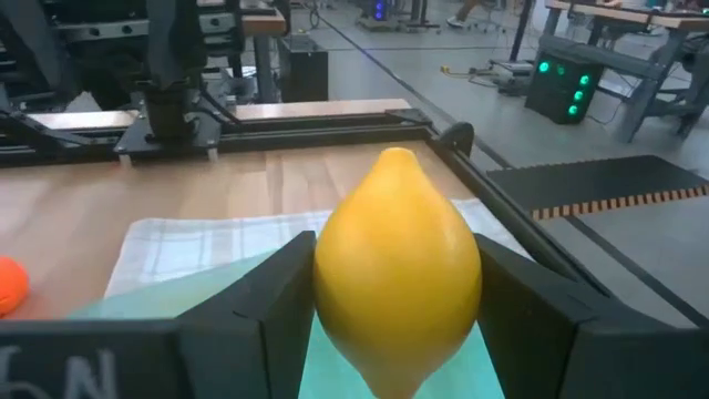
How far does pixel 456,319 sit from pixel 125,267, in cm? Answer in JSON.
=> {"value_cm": 30.9}
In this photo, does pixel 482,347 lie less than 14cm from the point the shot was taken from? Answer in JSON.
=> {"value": false}
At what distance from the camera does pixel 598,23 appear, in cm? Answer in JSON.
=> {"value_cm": 289.3}
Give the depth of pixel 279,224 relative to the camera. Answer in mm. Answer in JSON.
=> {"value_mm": 366}
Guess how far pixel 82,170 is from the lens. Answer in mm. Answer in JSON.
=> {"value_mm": 440}
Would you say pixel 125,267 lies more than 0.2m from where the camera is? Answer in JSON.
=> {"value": true}
